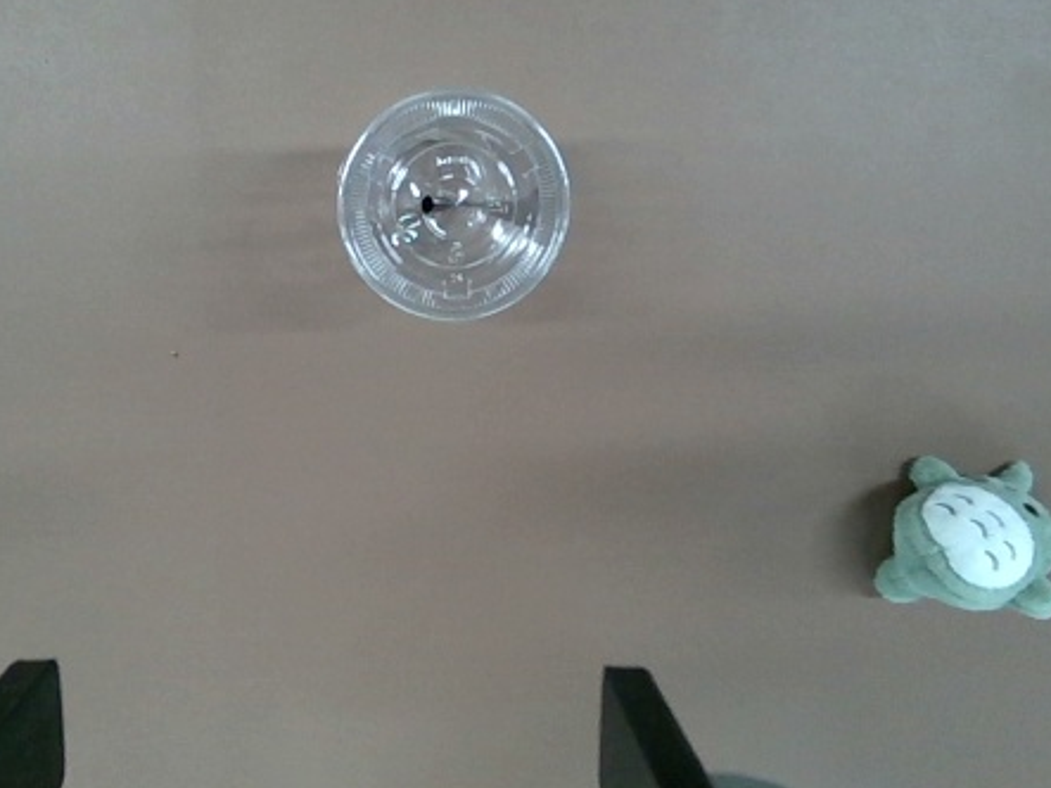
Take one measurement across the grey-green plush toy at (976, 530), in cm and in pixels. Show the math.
True size ≈ 7.6 cm
Opposite edges: (968, 607), (983, 478)
Size in the image = √((983 - 968)² + (607 - 478)²) = 130 px
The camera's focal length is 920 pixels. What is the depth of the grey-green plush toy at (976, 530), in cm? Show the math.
Depth = focal length × true size / size in the image = 920 × 7.6 / 130 = 53.8 cm
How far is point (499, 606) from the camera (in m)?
0.590
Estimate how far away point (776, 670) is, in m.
0.606
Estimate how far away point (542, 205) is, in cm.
39.5
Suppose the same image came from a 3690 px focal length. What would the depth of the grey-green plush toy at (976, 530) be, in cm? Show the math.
Depth = focal length × true size / size in the image = 3690 × 7.6 / 130 = 215.7 cm
